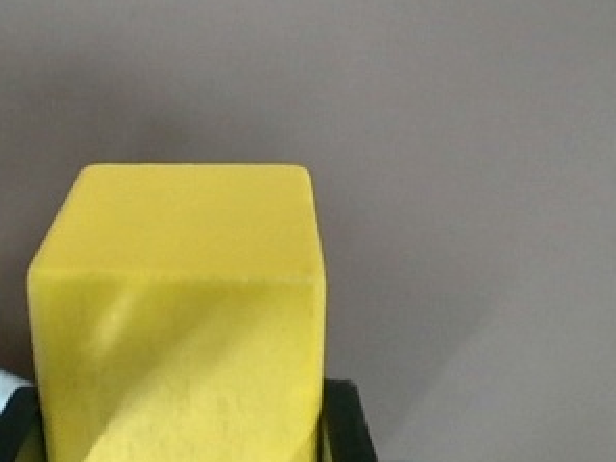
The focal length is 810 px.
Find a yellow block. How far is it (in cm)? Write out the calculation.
Location: (176, 333)
Opposite edges: (32, 337), (324, 337)
Span in the image = 324 - 32 = 292 px
Real span: about 4.8 cm
Depth = focal length * real span / span in the image = 810 * 4.8 / 292 = 13.3 cm
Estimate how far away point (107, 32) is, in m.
0.37
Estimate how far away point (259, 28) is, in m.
0.38
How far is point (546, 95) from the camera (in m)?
0.40
